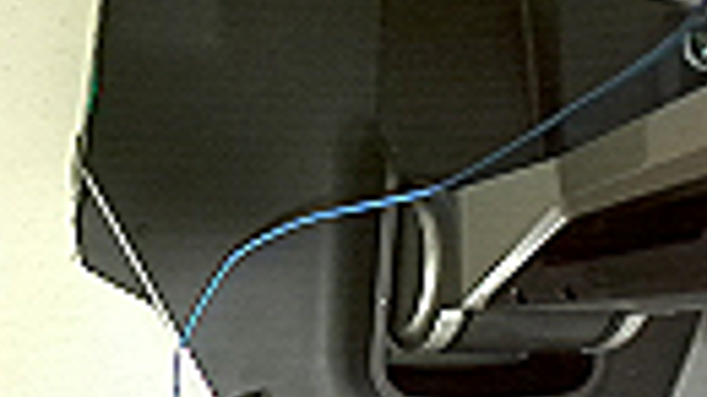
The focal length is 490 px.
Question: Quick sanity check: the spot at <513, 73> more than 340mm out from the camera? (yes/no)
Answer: yes

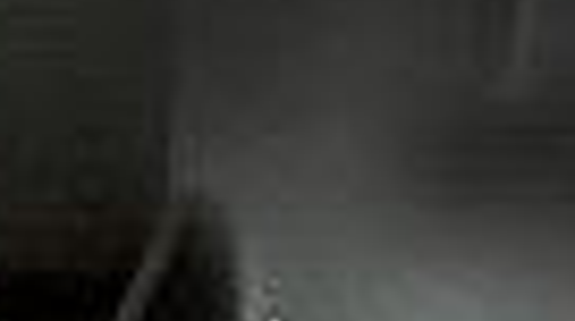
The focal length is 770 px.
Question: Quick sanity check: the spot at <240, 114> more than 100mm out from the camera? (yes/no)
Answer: yes

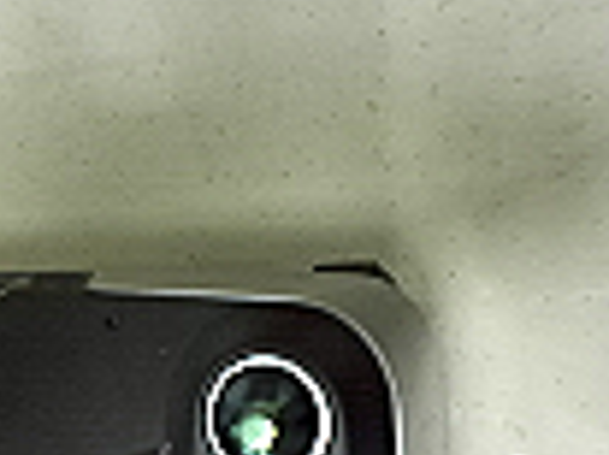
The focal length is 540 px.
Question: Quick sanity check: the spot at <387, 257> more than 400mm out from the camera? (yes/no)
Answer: yes

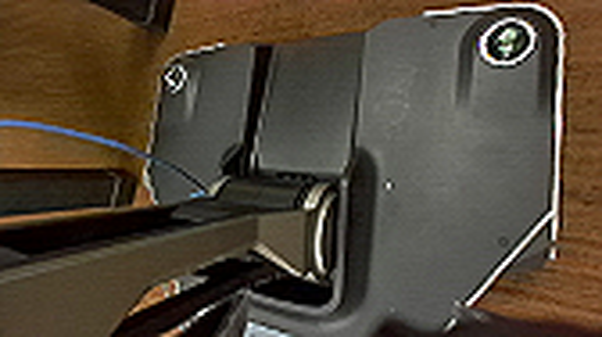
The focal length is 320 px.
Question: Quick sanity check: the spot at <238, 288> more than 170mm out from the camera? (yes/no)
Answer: yes

